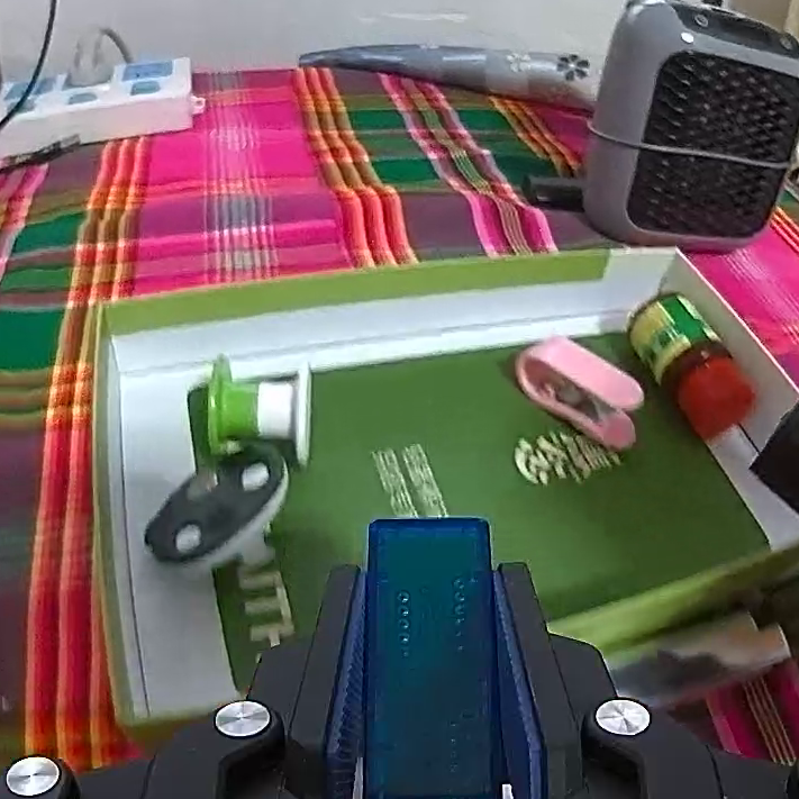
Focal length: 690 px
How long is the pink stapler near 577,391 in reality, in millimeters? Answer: 49 mm
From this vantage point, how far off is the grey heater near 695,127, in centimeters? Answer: 29.5 cm
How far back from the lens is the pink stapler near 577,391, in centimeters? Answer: 24.8 cm
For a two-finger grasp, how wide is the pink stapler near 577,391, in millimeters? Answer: 27 mm
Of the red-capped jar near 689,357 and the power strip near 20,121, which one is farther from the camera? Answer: the power strip
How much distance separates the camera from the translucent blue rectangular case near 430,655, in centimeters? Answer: 10.7 cm
